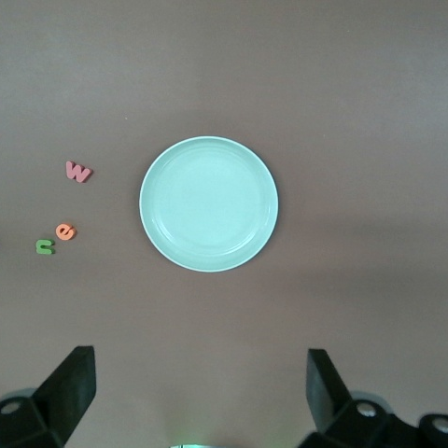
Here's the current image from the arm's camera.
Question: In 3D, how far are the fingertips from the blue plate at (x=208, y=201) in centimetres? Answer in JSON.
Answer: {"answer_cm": 38.5}

